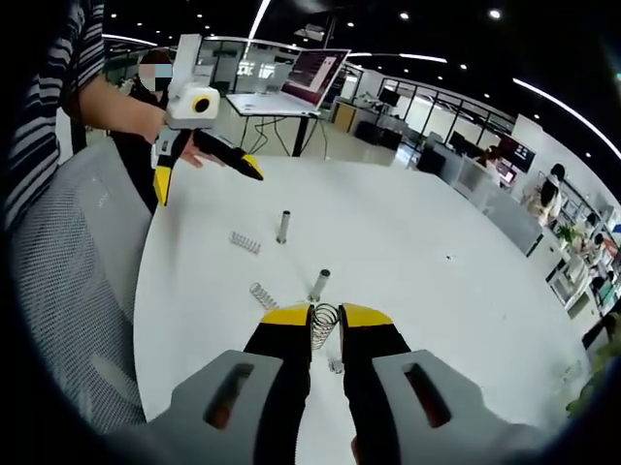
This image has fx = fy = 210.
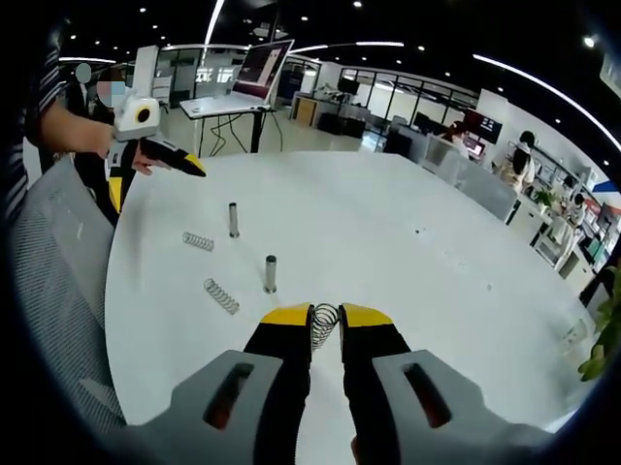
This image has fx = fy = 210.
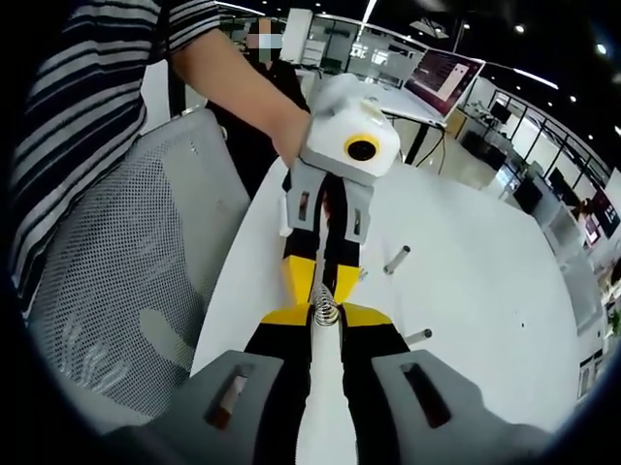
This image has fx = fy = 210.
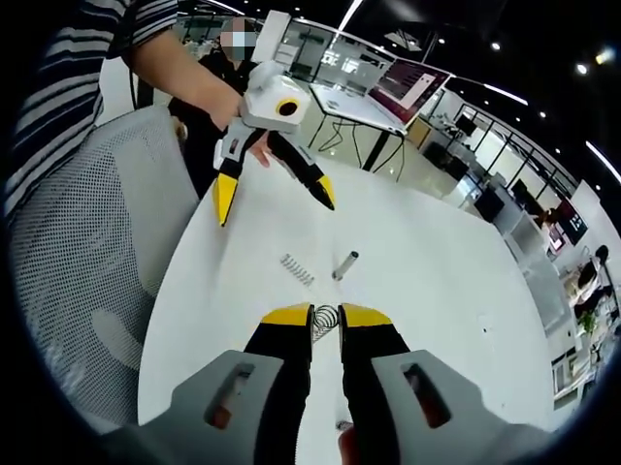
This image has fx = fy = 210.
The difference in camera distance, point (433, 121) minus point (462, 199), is 86.6 centimeters.
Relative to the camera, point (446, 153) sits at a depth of 393.5 centimeters.
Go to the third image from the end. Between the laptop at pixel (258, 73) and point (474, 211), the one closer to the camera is the laptop at pixel (258, 73).
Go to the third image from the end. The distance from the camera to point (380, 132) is 482.1 centimeters.
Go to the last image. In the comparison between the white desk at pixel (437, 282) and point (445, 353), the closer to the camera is point (445, 353).
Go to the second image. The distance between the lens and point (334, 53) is 462.9 centimeters.
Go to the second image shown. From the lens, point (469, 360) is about 19.0 centimeters away.
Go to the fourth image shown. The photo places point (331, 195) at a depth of 28.0 centimeters.
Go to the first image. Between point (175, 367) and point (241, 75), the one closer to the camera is point (175, 367).
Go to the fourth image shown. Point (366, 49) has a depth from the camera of 352.0 centimeters.
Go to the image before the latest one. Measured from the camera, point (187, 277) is 21.0 centimeters away.
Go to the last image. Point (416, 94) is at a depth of 50.5 centimeters.
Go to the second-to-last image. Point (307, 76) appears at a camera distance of 158.3 centimeters.
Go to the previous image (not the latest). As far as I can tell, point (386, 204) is 42.4 centimeters from the camera.
